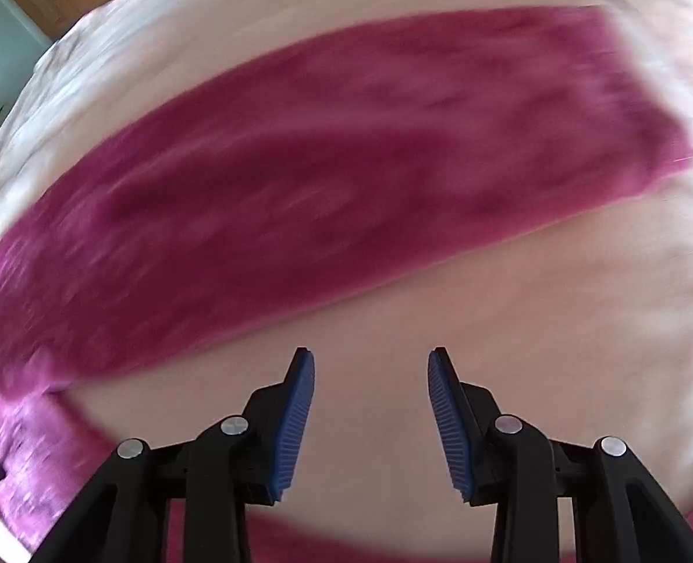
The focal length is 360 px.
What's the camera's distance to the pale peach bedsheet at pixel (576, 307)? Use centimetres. That's 15.6 centimeters.
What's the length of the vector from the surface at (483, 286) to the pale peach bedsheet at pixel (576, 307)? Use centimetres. Approximately 5.2 centimeters.
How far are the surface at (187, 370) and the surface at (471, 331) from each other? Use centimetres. Best guess: 16.2 centimeters.
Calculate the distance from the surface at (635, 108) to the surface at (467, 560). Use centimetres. It's about 29.9 centimeters.
